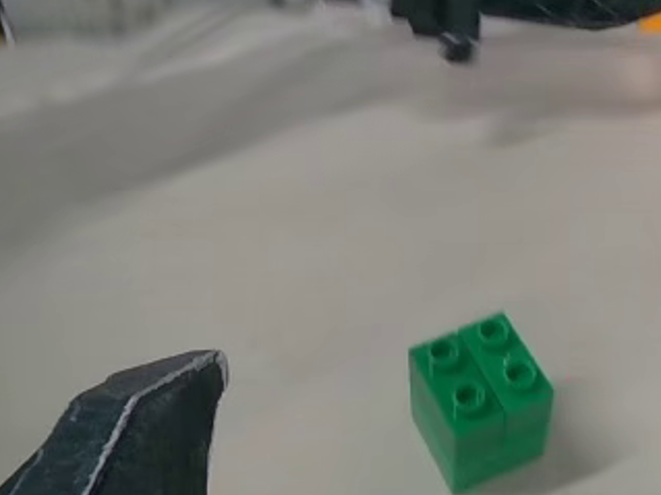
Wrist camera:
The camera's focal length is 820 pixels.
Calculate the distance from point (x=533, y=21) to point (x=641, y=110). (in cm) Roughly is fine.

around 6 cm

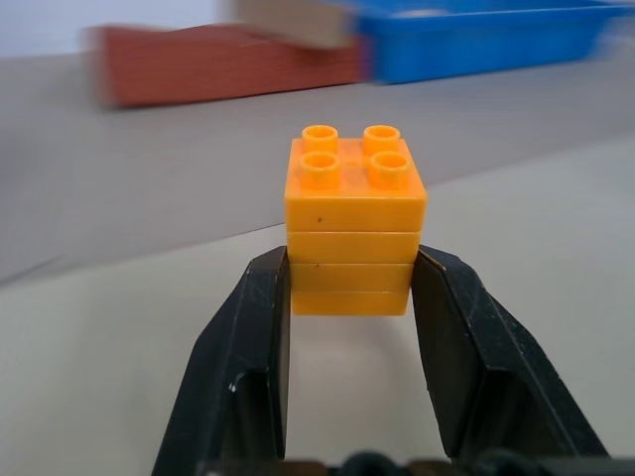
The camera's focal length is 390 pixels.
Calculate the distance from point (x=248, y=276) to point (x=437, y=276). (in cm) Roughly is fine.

around 4 cm

